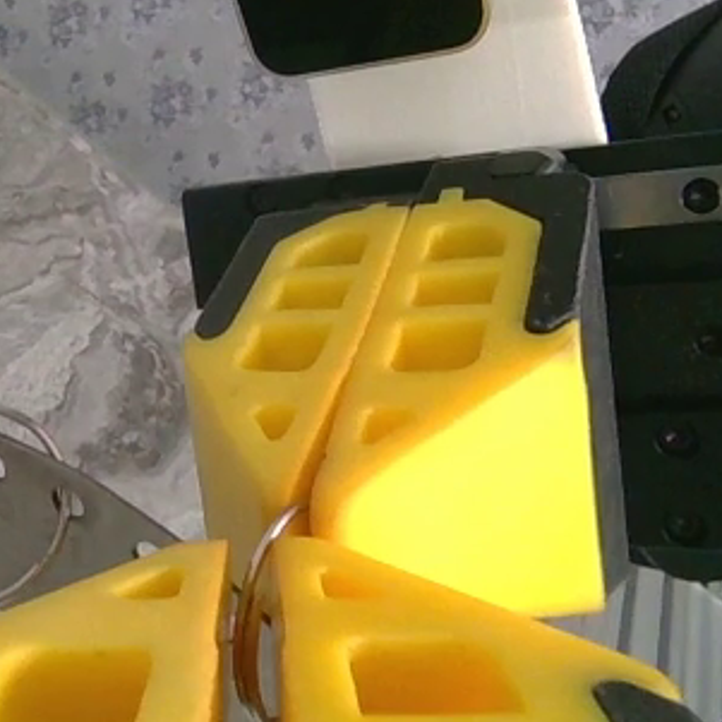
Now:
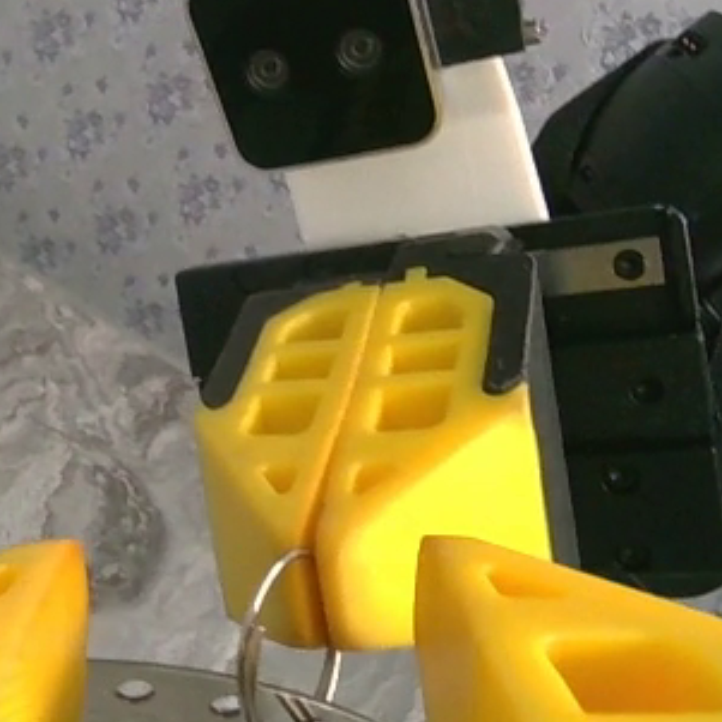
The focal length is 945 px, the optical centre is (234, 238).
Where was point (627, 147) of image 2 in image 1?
moved
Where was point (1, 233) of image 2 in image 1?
[52, 91]
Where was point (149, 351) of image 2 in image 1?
hidden
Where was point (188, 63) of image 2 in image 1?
out of view
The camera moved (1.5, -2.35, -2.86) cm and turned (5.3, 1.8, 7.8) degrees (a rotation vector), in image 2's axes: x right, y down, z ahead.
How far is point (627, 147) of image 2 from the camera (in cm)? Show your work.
In image 1: it moved, so can't triangulate
Depth ≈ 24.1 cm
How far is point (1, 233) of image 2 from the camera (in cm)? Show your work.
In image 1: (52, 91)
Lens distortion: small
Without the rotation = (52, 91) rotated by (-5.3, -1.8, -7.8) degrees = (10, 206)
Shift in y = 206 − 233 = -27 px
Pixels from centre = 206 − 238 = -32 px
Depth = (focal length × move down − pixels from centre × move ahead) / shift = (945 × (-2.35) − (-32) × (-2.86)) / (-27) = (-2220.75 − 91.52) / (-27) = -2312.27 / (-27) = 85.6 cm
